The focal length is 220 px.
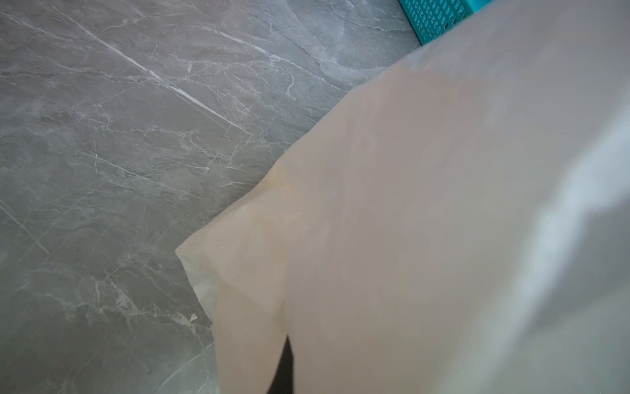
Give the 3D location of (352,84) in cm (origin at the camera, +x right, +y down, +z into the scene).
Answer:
(7.0, -15.8, 34.6)

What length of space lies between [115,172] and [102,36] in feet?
0.685

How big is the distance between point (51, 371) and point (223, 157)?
0.786 ft

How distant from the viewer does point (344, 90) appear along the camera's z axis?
1.115 ft

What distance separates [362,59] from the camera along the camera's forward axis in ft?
1.202

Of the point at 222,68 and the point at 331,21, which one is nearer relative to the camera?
the point at 222,68

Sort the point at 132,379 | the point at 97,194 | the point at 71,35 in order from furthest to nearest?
1. the point at 71,35
2. the point at 97,194
3. the point at 132,379

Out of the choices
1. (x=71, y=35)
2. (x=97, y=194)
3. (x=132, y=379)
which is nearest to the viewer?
(x=132, y=379)

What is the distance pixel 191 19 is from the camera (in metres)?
0.346

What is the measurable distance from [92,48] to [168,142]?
0.183m

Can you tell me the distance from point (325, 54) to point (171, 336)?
40.1cm

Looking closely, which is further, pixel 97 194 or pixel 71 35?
pixel 71 35

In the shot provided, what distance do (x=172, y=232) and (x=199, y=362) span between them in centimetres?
12.4

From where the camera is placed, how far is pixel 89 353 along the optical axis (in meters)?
0.202

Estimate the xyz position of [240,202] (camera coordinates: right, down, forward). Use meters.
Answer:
(-0.080, 0.011, 0.262)

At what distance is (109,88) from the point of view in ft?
0.952

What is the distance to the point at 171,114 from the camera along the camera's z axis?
0.289 meters

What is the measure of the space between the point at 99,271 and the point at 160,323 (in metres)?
0.081

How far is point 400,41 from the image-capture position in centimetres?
39.2

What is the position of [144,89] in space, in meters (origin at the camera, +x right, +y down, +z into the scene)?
(-0.218, -0.130, 0.296)

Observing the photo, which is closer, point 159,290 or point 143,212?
point 159,290

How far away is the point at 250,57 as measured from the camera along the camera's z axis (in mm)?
337

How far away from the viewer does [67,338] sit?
204mm
